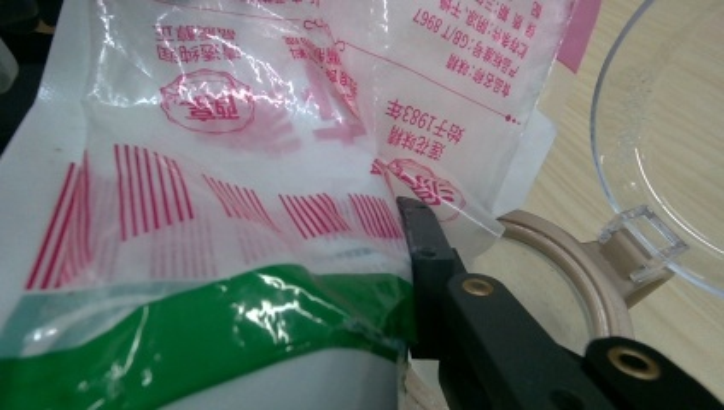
<question>Note to self: check how much farther the spot at pixel x=634, y=265 is from the camera than the spot at pixel x=499, y=296.</question>
<answer>About 4.3 centimeters.</answer>
<question>Is the spot at pixel x=665, y=158 further back in the scene than the spot at pixel x=651, y=284? Write 1 for yes and 0 for no.</question>
<answer>1</answer>
<question>distance camera the spot at pixel x=706, y=79</question>
<answer>About 27.2 centimeters.</answer>
<question>In this picture, how far from the camera is the spot at pixel x=511, y=323?</question>
<answer>About 6.2 centimeters.</answer>
